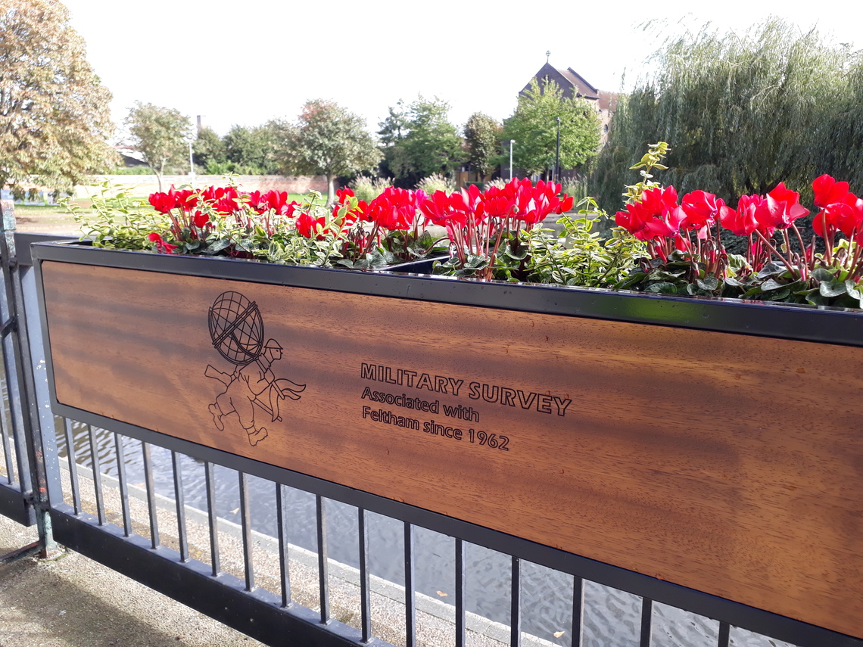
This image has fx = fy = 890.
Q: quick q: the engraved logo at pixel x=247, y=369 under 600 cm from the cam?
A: Yes
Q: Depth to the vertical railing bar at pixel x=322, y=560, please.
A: Roughly 235.9 cm from the viewpoint.
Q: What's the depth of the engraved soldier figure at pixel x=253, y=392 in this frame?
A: 231.0 cm.
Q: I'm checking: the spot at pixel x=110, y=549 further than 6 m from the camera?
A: No
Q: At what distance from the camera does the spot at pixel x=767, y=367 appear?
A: That's 216.0 cm.
